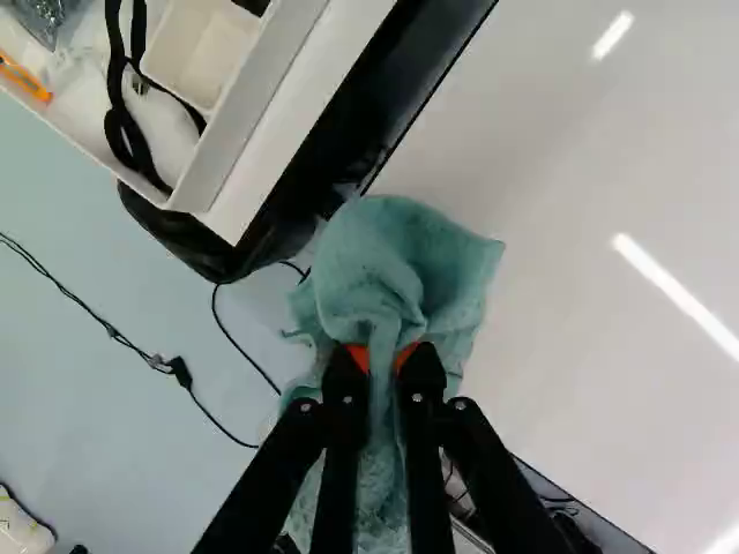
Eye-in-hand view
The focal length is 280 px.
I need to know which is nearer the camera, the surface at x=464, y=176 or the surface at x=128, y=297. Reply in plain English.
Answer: That's the surface at x=464, y=176.
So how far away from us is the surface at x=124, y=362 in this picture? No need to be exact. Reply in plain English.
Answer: That's 1150mm.
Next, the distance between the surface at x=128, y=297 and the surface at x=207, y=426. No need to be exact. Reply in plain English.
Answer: Best guess: 620mm.
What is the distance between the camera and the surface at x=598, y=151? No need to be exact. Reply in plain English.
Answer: I'd say 186mm.
